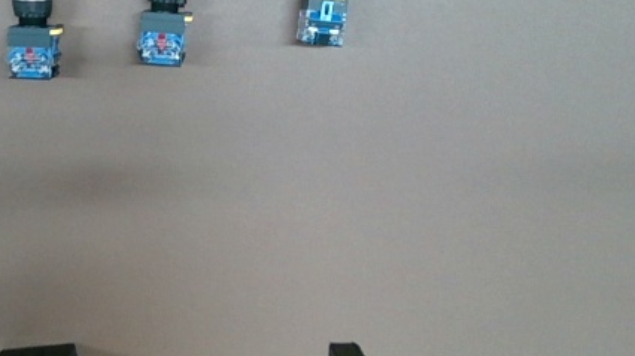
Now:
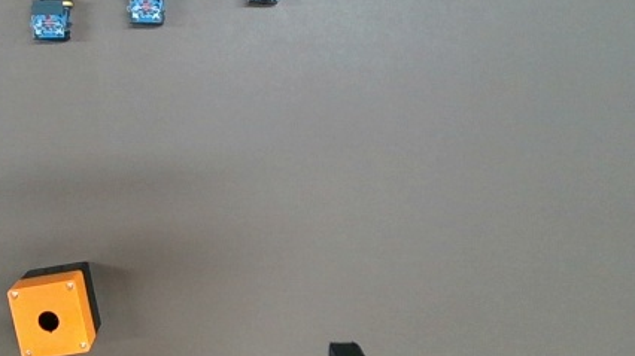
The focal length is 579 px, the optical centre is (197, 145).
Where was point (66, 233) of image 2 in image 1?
[49, 310]
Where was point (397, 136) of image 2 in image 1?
[470, 217]
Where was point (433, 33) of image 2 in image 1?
[532, 93]
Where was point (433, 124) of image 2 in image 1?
[516, 205]
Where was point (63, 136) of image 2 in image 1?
[47, 195]
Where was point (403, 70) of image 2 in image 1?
[487, 138]
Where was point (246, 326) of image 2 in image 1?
out of view
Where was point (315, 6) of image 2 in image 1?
[384, 50]
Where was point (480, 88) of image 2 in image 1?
[582, 165]
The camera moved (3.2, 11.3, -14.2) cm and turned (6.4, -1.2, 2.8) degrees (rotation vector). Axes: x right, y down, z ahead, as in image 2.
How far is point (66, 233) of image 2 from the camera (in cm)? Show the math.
Match in image 1: (49, 310)
Lens distortion: small
With the camera's turn undone = (49, 310) rotated by (-6.4, 1.2, -2.8) degrees = (66, 389)
Disparity in y = 389 − 233 = 156 px
Pixels from centre = 389 − 145 = 244 px
Depth = (focal length × move down − pixels from centre × move ahead) ÷ disparity = (579 × 11.3 − 244 × (-14.2)) ÷ 156 = (6542.7 − (-3464.8)) ÷ 156 = 10007.5 ÷ 156 = 64.2 cm
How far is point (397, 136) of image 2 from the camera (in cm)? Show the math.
Match in image 1: (470, 217)
Lens distortion: small
With the camera's turn undone = (470, 217) rotated by (-6.4, 1.2, -2.8) degrees = (495, 271)
Disparity in y = 271 − 136 = 135 px
Pixels from centre = 271 − 145 = 126 px
Depth = (focal length × move down − pixels from centre × move ahead) ÷ disparity = (579 × 11.3 − 126 × (-14.2)) ÷ 135 = (6542.7 − (-1789.2)) ÷ 135 = 8331.9 ÷ 135 = 61.7 cm
